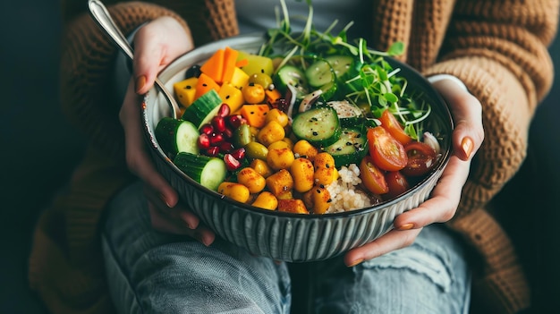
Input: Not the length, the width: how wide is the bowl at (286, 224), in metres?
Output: 0.174 m
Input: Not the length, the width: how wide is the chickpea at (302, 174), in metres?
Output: 0.015 m
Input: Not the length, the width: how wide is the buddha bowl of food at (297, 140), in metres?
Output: 0.209 m
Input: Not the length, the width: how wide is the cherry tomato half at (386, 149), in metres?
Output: 0.021 m
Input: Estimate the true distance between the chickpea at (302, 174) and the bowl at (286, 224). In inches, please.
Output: 1.6 in
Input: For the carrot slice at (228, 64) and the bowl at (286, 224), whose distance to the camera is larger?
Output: the carrot slice
